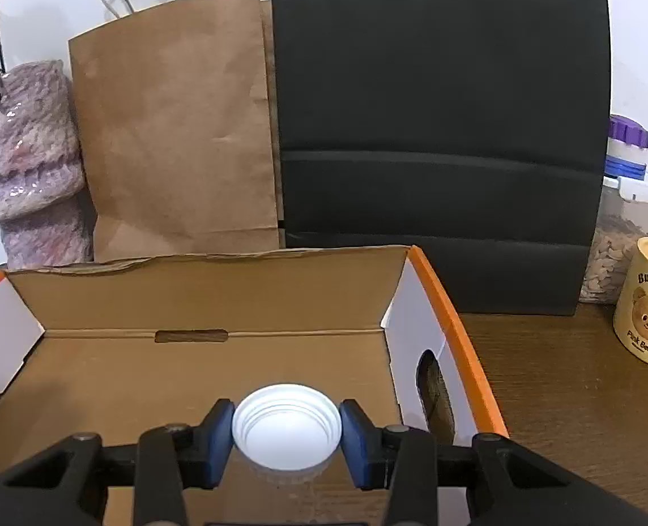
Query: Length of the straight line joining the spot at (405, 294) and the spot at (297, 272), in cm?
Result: 7.4 cm
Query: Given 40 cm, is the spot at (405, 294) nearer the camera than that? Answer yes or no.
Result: yes
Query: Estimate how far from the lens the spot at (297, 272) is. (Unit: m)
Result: 0.289 m
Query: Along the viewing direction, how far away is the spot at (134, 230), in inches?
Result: 15.5 in
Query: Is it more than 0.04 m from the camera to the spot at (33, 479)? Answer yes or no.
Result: yes
